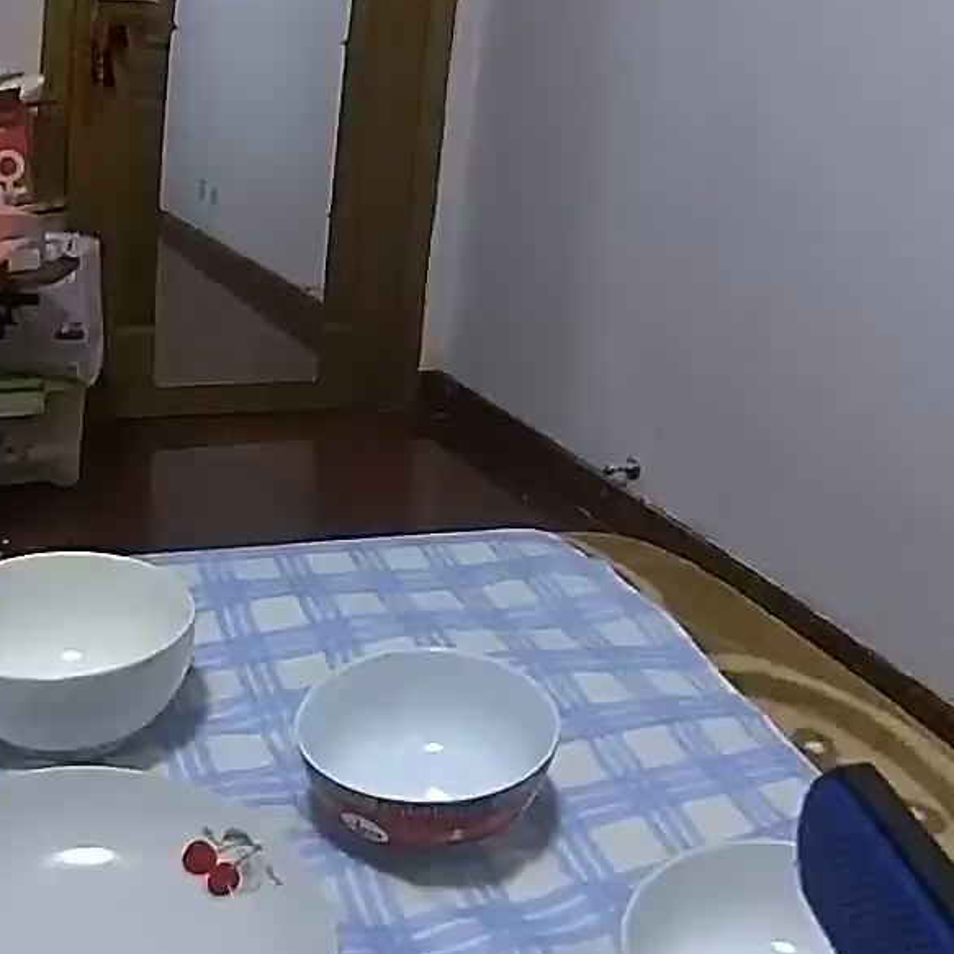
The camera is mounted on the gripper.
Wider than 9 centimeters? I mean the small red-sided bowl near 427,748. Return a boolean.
True
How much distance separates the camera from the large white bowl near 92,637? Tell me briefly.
Maybe 51.7 centimeters.
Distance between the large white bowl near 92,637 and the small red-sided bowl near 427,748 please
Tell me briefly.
18.8 centimeters or so.
